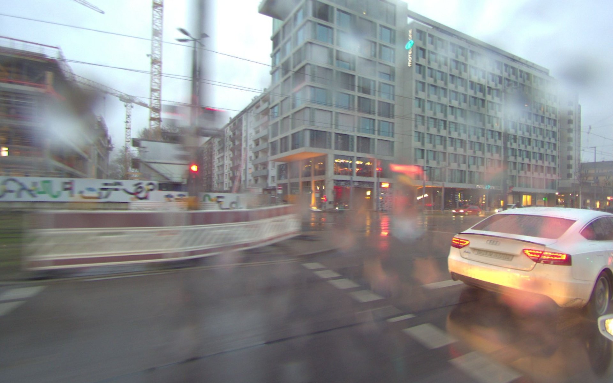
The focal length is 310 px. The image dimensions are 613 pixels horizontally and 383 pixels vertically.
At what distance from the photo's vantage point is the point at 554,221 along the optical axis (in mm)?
3967

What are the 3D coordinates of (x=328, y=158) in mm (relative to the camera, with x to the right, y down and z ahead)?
(2997, -5146, 47430)

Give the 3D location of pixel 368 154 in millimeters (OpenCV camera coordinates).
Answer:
(9726, -6239, 51513)

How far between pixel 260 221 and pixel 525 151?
81939mm

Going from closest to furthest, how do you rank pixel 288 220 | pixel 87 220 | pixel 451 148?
pixel 87 220 → pixel 288 220 → pixel 451 148

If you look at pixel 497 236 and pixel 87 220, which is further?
pixel 87 220

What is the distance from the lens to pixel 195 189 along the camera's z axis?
647 cm

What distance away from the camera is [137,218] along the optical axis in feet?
19.1

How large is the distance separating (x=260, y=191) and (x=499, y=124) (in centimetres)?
7226

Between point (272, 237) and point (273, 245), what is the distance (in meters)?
0.84

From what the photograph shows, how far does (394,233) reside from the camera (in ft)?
38.2

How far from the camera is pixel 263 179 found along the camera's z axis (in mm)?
7679

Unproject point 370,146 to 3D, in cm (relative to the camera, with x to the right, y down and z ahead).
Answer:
(1011, -753, 5159)

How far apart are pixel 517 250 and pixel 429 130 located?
56572 mm

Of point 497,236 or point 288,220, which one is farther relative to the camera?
point 288,220

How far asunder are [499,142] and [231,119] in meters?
72.5

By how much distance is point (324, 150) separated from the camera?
47568 millimetres

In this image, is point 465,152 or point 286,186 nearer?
point 286,186

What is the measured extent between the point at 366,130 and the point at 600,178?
3138cm

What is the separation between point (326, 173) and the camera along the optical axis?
139 feet

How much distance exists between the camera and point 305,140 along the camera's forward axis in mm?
45973

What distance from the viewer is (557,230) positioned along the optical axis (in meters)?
3.88

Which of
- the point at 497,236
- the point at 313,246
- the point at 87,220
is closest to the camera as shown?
the point at 497,236
